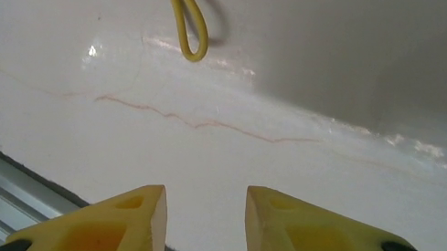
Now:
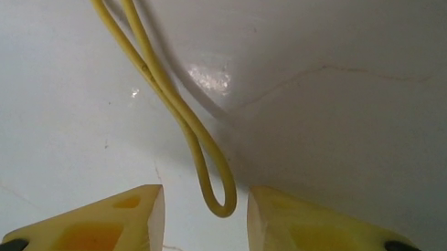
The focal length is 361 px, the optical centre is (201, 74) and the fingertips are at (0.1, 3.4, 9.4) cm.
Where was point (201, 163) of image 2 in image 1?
[181, 20]
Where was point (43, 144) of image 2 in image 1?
[37, 20]
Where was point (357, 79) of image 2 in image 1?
out of view
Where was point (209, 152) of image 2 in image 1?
[191, 10]
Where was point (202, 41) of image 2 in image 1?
out of view
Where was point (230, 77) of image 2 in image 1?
out of view
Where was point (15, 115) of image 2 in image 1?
out of view
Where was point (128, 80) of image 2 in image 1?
out of view
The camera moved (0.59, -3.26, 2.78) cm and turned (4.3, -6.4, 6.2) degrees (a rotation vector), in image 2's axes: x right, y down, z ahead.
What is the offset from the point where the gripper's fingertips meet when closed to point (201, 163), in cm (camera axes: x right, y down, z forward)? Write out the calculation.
Same point in image 1: (181, 20)
Lens distortion: small
Corrected for the turn = (181, 20) rotated by (-4.3, 6.4, -6.2) degrees = (217, 48)
Shift in y = 48 - 163 = -115 px
Pixels from centre = 48 - 74 = -26 px
Depth = (focal length * move down - pixels from centre * move ahead) / shift = (361 * (-3.26) - (-26) * 2.78) / (-115) = (-1176.86 - (-72.28)) / (-115) = -1104.58 / (-115) = 9.6 cm
Right of the camera = (x - centre x) * depth / focal length = (201 - 201) * 9.6 / 361 = 0.0 cm
Down from the camera = (y - centre y) * depth / focal length = (163 - 74) * 9.6 / 361 = 2.4 cm
Offset = (right, down, depth) - fingertips = (0.0, 2.4, 9.6) - (0.1, 3.4, 9.4) = (-0.1, -1.0, 0.2) cm
Between the fingers? maybe
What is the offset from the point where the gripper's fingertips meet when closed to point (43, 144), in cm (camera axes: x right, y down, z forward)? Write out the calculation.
Same point in image 1: (37, 20)
Lens distortion: small
Corrected for the turn = (37, 20) rotated by (-4.3, 6.4, -6.2) degrees = (81, 64)
Shift in y = 64 - 144 = -80 px
Pixels from centre = 64 - 74 = -10 px
Depth = (focal length * move down - pixels from centre * move ahead) / shift = (361 * (-3.26) - (-10) * 2.78) / (-80) = (-1176.86 - (-27.8)) / (-80) = -1149.06 / (-80) = 14.4 cm
Right of the camera = (x - centre x) * depth / focal length = (43 - 201) * 14.4 / 361 = -6.3 cm
Down from the camera = (y - centre y) * depth / focal length = (144 - 74) * 14.4 / 361 = 2.8 cm
Offset = (right, down, depth) - fingertips = (-6.3, 2.8, 14.4) - (0.1, 3.4, 9.4) = (-6.4, -0.6, 5.0) cm
Between the fingers? no
